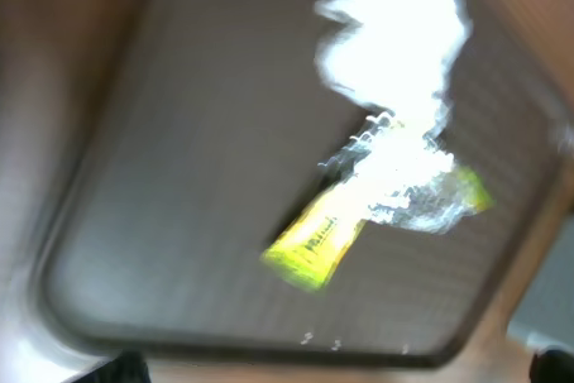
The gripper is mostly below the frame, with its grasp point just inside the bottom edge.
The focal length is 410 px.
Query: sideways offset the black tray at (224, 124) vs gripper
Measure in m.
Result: 0.063 m to the left to line up with the black tray at (224, 124).
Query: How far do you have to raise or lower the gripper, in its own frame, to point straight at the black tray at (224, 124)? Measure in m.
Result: The TCP, moving up or down in gripper coordinates to center on the black tray at (224, 124), needs to go 0.023 m up.
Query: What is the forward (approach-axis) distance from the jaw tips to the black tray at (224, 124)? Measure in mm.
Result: Roughly 157 mm.
